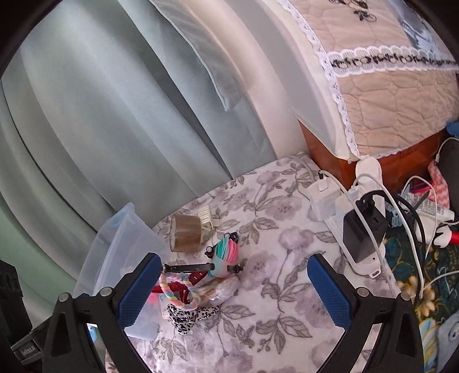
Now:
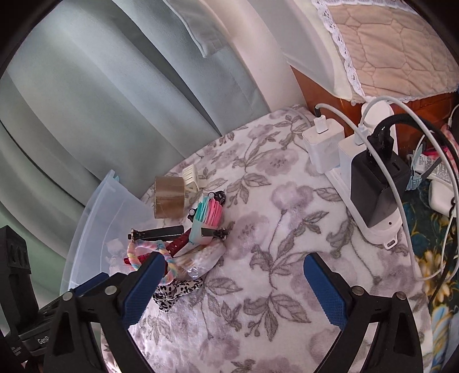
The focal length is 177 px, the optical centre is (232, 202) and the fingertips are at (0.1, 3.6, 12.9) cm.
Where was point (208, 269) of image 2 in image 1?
[226, 298]
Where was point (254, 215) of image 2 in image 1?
[264, 253]
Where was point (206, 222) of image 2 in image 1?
[226, 260]
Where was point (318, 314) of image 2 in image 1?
[318, 329]
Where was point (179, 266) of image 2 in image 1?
[202, 295]
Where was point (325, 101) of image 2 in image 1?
[326, 158]
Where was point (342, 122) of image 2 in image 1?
[338, 185]
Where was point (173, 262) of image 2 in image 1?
[196, 291]
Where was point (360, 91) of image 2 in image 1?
[355, 152]
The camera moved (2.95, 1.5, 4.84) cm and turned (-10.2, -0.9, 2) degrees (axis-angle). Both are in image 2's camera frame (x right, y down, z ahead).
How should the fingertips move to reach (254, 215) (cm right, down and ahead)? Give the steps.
In image 1: (264, 253)
Lens distortion: too large to triangulate
Depth by eye ≈ 24.9 cm
Right of the camera = (x - centre x) · depth / focal length = (254 - 232) · 24.9 / 177 = 3.1 cm
Down from the camera = (y - centre y) · depth / focal length = (215 - 202) · 24.9 / 177 = 1.8 cm
Offset = (right, down, depth) - fingertips = (3.1, 1.8, 24.9) - (0.1, 3.6, 12.9) = (3.0, -1.8, 12.0) cm
Is that point where the fingertips would close? no
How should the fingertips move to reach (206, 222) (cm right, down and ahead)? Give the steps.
In image 1: (226, 260)
Lens distortion: small
Corrected for the turn = (226, 260) rotated by (10.2, 0.9, -2) degrees = (230, 227)
Parallax in x = 230 - 206 = 24 px
Pixels from centre = 230 - 232 = -2 px
Depth = (focal length · move right - pixels from centre · move ahead) / parallax = (177 · 2.95 - (-2) · 4.84) / 24 = (522.15 - (-9.68)) / 24 = 531.83 / 24 = 22.2 cm
Right of the camera ≈ -3.4 cm
Down from the camera ≈ 2.6 cm
Offset = (right, down, depth) - fingertips = (-3.4, 2.6, 22.2) - (0.1, 3.6, 12.9) = (-3.5, -1.0, 9.3) cm
Is that point where the fingertips would close? no
